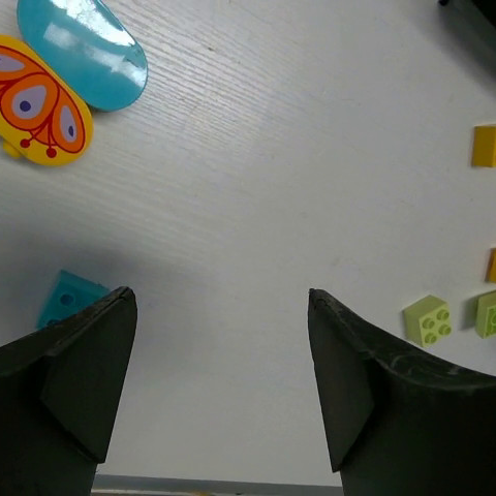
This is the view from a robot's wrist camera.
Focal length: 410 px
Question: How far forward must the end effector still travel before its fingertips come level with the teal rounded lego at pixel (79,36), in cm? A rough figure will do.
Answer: 11 cm.

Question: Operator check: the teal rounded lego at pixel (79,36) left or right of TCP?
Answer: Left.

